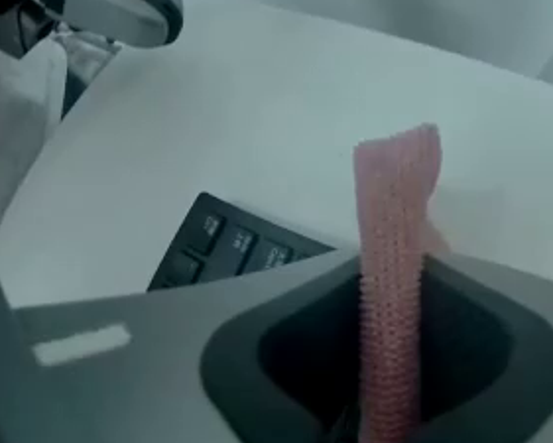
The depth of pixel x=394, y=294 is 8 centimeters.
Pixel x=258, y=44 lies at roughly 22 centimeters from the camera.
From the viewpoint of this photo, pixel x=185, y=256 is 17 centimeters away.
